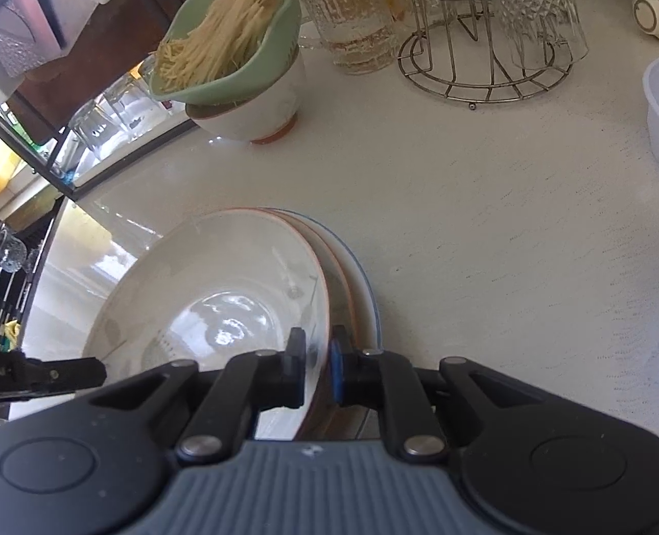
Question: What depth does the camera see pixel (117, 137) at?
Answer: 46.8 centimetres.

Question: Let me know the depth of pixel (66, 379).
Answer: 16.7 centimetres.

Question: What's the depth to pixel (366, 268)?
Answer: 23.8 centimetres.

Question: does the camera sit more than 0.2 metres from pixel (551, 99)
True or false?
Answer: True.

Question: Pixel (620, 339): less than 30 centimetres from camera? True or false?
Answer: True.

